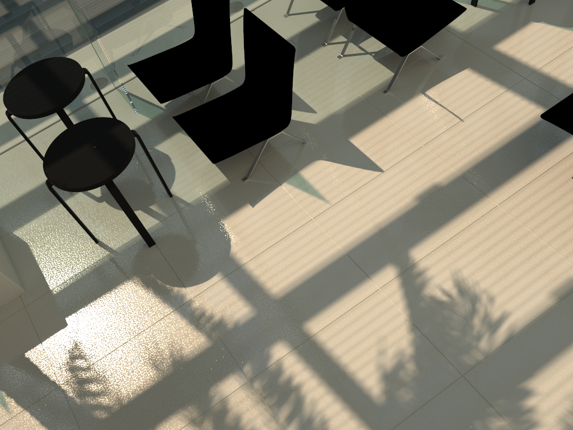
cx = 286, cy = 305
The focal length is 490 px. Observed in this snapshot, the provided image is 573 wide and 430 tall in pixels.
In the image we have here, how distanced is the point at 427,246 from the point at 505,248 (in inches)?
21.2

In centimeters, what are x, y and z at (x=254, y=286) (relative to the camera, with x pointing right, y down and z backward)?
(-24, -14, -367)

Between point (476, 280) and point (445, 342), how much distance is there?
1.74 ft

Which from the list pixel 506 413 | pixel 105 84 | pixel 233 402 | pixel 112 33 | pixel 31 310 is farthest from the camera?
pixel 105 84

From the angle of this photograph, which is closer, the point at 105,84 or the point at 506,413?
the point at 506,413

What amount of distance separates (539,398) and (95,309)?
3.18 metres

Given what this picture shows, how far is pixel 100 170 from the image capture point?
11.1ft

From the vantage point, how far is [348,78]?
455 cm

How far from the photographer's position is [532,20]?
4519 mm

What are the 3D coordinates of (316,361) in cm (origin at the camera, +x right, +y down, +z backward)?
(20, 38, -332)

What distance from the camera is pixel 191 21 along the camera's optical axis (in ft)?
16.3

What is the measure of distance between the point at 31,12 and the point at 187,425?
3702 mm

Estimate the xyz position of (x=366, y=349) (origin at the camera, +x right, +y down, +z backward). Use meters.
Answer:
(0.54, 0.29, -3.31)

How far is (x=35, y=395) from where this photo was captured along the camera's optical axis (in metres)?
3.53

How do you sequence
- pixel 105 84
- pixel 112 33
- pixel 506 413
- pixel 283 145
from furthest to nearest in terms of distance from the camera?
1. pixel 105 84
2. pixel 112 33
3. pixel 283 145
4. pixel 506 413

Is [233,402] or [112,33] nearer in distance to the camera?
[233,402]

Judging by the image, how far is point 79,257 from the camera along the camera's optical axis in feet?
13.3

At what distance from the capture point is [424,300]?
341 centimetres

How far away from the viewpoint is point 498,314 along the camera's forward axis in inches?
129

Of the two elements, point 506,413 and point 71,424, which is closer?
point 506,413

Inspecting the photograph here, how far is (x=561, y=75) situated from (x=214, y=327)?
3620 millimetres

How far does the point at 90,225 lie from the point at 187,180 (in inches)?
36.1

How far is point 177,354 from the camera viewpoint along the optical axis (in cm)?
351
